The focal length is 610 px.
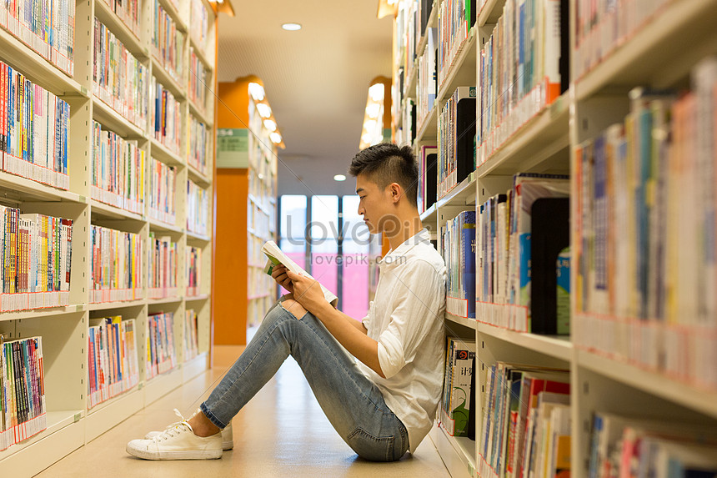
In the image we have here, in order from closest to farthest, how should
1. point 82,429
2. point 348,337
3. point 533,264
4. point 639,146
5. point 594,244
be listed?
point 639,146, point 594,244, point 533,264, point 348,337, point 82,429

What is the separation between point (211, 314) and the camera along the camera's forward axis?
423 cm

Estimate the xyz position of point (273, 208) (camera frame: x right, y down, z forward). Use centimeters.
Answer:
(-123, -44, 890)

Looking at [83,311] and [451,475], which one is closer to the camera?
[451,475]

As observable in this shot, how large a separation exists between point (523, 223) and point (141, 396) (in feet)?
7.38

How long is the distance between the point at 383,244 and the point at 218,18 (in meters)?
2.19

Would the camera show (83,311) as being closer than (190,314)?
Yes

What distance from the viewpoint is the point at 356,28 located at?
506 centimetres

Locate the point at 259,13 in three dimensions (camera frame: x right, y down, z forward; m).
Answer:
(-0.76, -1.74, 4.73)

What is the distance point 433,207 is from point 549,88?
1.32 meters

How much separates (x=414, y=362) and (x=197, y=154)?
8.52 ft

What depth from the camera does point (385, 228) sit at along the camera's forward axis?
211 cm

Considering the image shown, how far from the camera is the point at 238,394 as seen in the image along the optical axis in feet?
5.89

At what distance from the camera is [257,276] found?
7305mm

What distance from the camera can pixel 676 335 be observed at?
1.94 ft

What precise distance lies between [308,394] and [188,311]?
109cm

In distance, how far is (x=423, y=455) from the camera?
80.6 inches

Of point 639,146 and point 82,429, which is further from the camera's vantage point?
point 82,429

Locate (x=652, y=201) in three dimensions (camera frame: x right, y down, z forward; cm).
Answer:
(31, -4, 64)

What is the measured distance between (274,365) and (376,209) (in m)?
0.62

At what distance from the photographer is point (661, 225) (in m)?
0.63

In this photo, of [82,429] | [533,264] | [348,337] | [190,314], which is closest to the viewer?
[533,264]

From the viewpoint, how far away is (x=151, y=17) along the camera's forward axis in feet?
9.77
